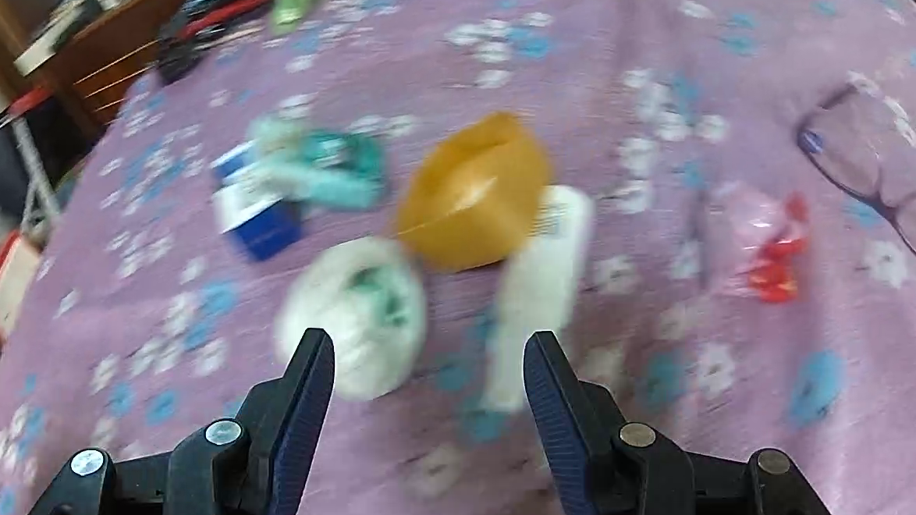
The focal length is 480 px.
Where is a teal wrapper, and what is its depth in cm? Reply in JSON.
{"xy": [334, 162], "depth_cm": 27.1}
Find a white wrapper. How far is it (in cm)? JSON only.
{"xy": [544, 278], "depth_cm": 18.2}
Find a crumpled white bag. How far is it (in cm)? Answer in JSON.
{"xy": [356, 317], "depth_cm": 17.7}
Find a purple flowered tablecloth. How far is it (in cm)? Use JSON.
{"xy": [750, 410], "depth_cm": 14.1}
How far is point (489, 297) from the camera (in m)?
0.215
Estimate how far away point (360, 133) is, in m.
0.328
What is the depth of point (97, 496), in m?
0.054
